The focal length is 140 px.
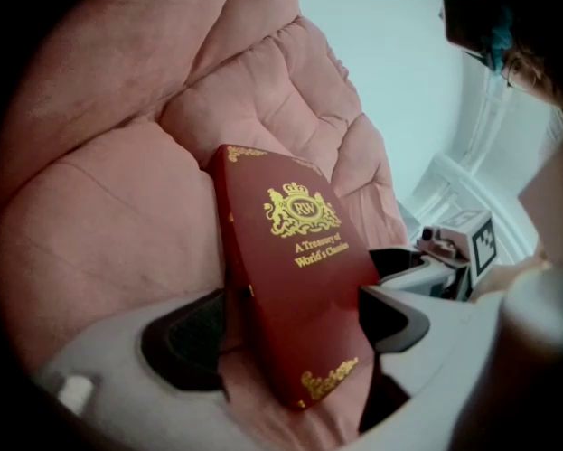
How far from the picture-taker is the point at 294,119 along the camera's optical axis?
0.24 meters

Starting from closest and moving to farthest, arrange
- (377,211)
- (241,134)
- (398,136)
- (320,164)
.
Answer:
1. (241,134)
2. (377,211)
3. (320,164)
4. (398,136)

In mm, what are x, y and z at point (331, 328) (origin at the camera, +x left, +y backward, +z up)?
(-45, -105, -97)

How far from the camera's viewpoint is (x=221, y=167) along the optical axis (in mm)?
132

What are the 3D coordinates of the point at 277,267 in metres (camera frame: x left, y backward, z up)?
(0.003, -0.104, -0.033)

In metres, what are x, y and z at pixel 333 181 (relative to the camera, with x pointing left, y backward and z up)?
(-0.137, -0.340, 0.119)

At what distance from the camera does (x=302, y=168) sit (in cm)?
19.8

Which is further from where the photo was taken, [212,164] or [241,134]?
[241,134]

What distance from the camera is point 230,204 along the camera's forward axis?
0.11 metres

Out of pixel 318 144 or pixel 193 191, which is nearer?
pixel 193 191

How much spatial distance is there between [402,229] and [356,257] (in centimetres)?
18.1

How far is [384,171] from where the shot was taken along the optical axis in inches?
12.63

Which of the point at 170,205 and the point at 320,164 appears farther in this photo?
the point at 320,164

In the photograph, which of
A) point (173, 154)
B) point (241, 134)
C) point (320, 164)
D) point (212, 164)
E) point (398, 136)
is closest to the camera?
point (173, 154)

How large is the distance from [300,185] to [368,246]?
0.18 meters

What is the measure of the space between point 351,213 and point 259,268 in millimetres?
257

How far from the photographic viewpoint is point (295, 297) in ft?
0.32

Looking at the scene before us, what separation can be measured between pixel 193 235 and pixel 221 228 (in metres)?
0.03

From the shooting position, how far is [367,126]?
36.0 cm

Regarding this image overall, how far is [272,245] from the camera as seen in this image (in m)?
0.11

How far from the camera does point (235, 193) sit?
12.0 cm

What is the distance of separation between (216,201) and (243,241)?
0.167 ft

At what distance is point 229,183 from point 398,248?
0.23 meters
